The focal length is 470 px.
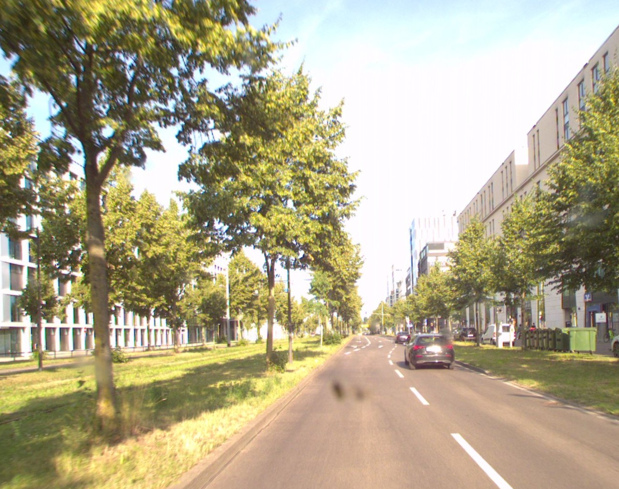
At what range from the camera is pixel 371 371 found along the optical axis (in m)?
17.3

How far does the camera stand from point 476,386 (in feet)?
39.0

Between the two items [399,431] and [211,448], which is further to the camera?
[399,431]

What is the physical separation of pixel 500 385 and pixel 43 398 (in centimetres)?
1164

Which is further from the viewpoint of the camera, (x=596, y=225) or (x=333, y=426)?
(x=596, y=225)

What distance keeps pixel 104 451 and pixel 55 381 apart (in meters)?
13.1

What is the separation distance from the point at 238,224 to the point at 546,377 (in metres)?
10.2

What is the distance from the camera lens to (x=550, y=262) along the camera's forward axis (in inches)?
664

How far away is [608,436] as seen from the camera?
6.05 meters

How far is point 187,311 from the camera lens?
67623 millimetres

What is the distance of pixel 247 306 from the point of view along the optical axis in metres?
57.0

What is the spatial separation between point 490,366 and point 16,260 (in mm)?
54933

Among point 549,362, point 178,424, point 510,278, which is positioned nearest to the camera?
point 178,424

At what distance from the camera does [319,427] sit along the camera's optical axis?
7.19 metres

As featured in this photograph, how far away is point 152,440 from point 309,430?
2.43m

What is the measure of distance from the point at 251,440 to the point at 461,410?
14.0ft

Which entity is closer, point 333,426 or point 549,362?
point 333,426

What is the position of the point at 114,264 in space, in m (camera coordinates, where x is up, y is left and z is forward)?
(-1.39, 11.70, 30.19)

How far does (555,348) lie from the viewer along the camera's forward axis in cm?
2365

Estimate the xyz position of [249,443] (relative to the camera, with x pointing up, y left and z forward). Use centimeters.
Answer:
(-269, 82, 624)

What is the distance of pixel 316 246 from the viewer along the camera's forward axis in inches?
589

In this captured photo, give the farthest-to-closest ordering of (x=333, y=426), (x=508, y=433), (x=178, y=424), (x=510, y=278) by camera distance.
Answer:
(x=510, y=278) → (x=333, y=426) → (x=178, y=424) → (x=508, y=433)

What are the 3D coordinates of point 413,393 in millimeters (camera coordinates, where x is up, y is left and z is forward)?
(-3620, -2600, 11101)
